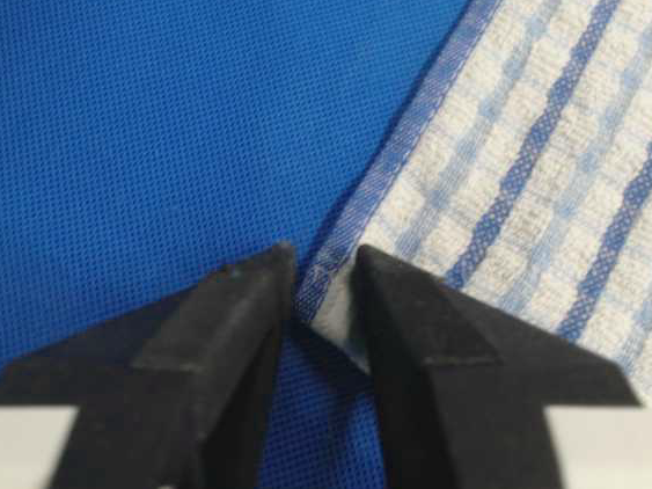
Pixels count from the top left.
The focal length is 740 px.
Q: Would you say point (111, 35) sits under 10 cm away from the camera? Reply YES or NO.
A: NO.
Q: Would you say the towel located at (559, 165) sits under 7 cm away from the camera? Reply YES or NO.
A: NO.
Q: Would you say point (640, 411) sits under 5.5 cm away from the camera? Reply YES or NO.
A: NO.
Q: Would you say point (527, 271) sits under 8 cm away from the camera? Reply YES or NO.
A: NO.
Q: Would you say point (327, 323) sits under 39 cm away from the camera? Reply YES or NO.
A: YES.
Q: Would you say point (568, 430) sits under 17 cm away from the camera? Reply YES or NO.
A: YES.
